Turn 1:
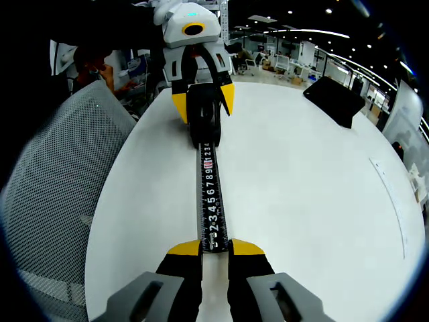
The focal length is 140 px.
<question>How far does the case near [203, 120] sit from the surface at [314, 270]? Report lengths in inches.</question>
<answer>The real-world distance between the surface at [314, 270] and the case near [203, 120] is approximately 9.2 inches.</answer>
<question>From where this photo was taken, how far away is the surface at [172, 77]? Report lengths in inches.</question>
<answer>From the viewpoint of this photo, the surface at [172, 77] is 6.8 inches away.</answer>
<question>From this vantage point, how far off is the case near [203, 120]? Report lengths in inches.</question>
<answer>Measured from the camera, the case near [203, 120] is 7.4 inches away.</answer>
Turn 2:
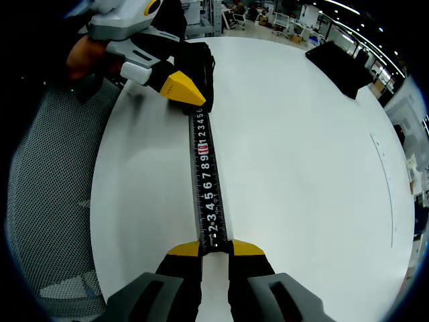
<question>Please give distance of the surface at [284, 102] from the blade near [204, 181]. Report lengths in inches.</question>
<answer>Going straight from the surface at [284, 102] to the blade near [204, 181] covers 7.3 inches.</answer>
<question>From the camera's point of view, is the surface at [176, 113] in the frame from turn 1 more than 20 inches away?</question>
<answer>no</answer>
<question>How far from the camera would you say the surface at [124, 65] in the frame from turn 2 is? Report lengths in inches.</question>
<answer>The surface at [124, 65] in the frame from turn 2 is at a depth of 3.7 inches.</answer>
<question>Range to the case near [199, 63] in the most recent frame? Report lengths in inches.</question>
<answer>The case near [199, 63] in the most recent frame sits 5.3 inches from the camera.</answer>
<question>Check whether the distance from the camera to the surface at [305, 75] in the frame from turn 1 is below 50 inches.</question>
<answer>no</answer>
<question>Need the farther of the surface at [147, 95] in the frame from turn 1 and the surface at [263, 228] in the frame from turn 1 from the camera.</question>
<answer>Of the surface at [147, 95] in the frame from turn 1 and the surface at [263, 228] in the frame from turn 1, the more distant from the viewpoint is the surface at [147, 95] in the frame from turn 1.</answer>
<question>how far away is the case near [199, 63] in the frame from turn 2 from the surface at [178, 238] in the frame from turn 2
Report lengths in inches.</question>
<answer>The 3D distance between the surface at [178, 238] in the frame from turn 2 and the case near [199, 63] in the frame from turn 2 comes to 7.7 inches.</answer>
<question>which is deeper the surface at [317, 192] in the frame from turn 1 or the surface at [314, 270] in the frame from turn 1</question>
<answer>Comparing the surface at [314, 270] in the frame from turn 1 and the surface at [317, 192] in the frame from turn 1, the more distant object is the surface at [317, 192] in the frame from turn 1.</answer>
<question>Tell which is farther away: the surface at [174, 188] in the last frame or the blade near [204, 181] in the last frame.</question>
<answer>For the surface at [174, 188] in the last frame versus the blade near [204, 181] in the last frame, the deeper object is the surface at [174, 188] in the last frame.</answer>
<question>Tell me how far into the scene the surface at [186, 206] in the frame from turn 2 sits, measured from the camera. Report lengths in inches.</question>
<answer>The camera sees the surface at [186, 206] in the frame from turn 2 at a depth of 5.5 inches.</answer>
